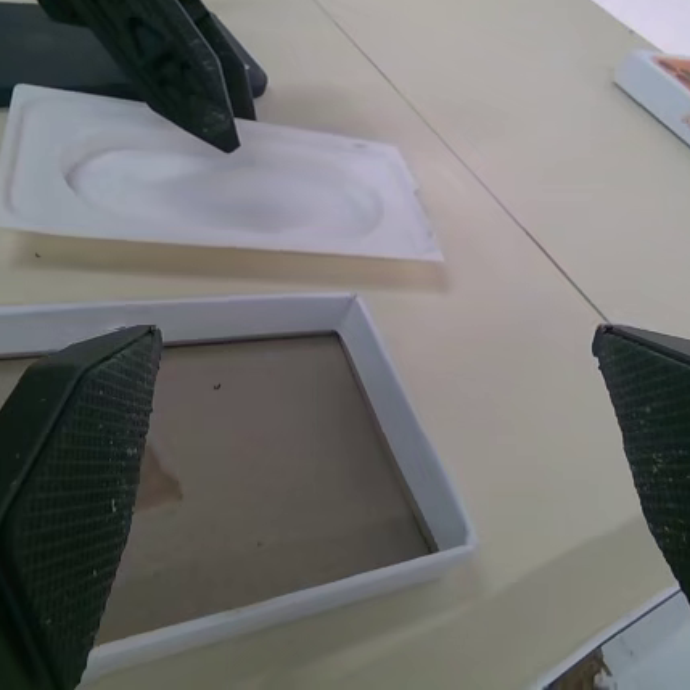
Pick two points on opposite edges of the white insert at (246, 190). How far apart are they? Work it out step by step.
Physical size ≈ 18.3 cm
Endpoints: (1, 154), (426, 217)
Size in the image = √((426 - 1)² + (217 - 154)²) = 430 px
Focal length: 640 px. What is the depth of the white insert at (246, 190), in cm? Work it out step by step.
Distance = focal length × physical size / size in the image = 640 × 18.3 / 430 = 27.2 cm
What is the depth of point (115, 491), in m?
0.080
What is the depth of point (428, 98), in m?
0.412
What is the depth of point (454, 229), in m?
0.318
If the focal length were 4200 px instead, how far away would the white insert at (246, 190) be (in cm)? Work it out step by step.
Distance = focal length × physical size / size in the image = 4200 × 18.3 / 430 = 178.7 cm
